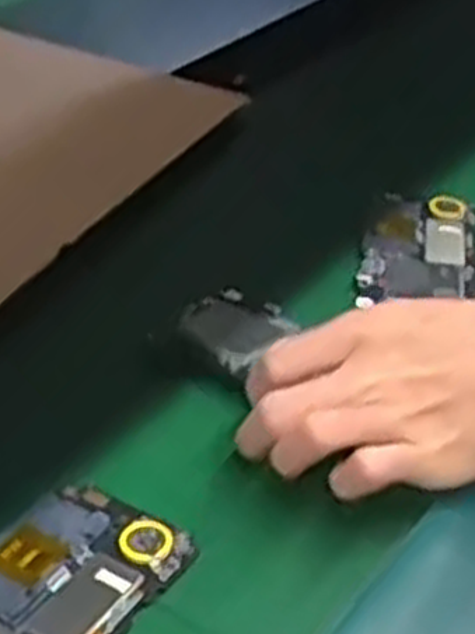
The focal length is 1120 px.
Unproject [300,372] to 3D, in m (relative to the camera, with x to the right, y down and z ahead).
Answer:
(0.026, 0.023, 0.457)

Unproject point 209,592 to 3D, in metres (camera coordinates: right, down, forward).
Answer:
(-0.011, 0.107, 0.434)

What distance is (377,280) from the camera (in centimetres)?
59.9

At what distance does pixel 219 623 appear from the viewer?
425mm

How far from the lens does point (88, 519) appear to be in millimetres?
452

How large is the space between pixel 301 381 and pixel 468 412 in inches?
2.71

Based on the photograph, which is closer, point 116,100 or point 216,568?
point 216,568

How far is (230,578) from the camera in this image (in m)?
0.439

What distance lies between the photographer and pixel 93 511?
1.506 ft

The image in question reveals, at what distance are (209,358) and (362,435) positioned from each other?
11.5cm

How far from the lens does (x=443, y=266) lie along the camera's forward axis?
0.608 meters

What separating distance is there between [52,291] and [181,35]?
0.597 meters

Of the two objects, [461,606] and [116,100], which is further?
[116,100]

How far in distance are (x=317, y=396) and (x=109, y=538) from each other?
99 millimetres

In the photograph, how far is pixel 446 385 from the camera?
449mm

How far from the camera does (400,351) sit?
45.0 cm

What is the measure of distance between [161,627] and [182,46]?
81.1 centimetres

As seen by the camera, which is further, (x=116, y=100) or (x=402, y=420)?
(x=116, y=100)

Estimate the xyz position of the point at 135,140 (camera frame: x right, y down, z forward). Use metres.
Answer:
(-0.063, -0.110, 0.720)

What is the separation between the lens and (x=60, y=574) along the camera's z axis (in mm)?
434

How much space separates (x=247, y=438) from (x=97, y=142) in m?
0.314
